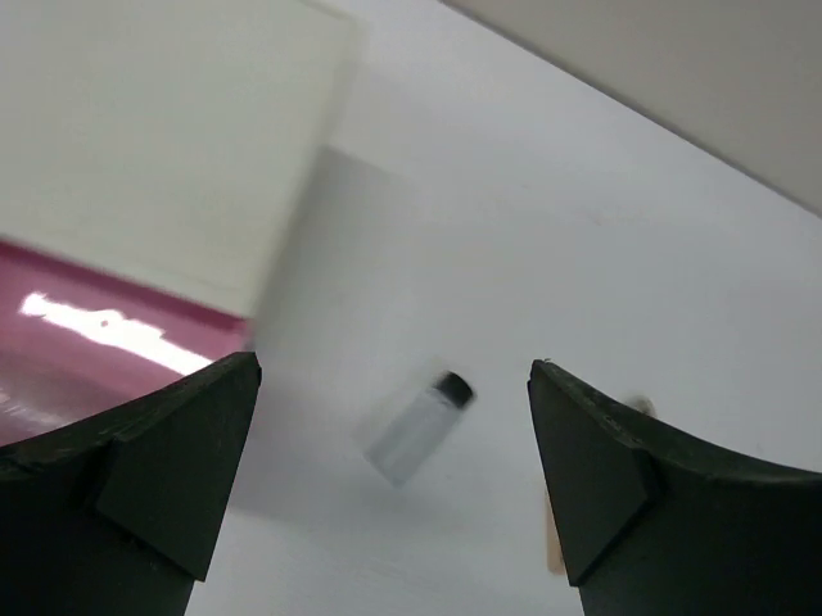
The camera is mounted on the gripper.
how much further does the gripper need to advance to be level with the small bottle located at (412,436)
a) 9.4 centimeters
b) 17.2 centimeters
a)
For alignment with the small bottle located at (412,436), what lateral step should the arm take? Measure in centimetres.
Right: 0.7 centimeters
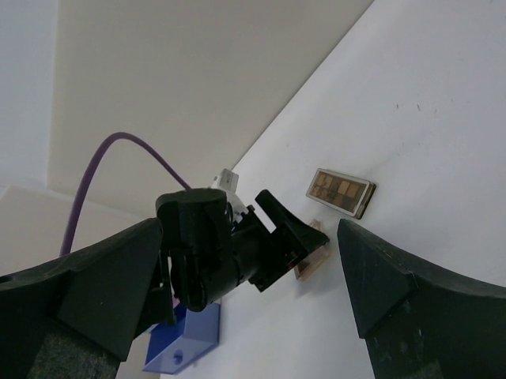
how much further does the gripper need to advance to be level with the palette located at (346,193)
a) 19.3 centimeters
b) 37.8 centimeters
c) 145.0 centimeters
d) 74.0 centimeters
a)
For alignment with the palette located at (346,193), what lateral step should the arm take?
a) left: 12.6 centimeters
b) right: 12.6 centimeters
b)
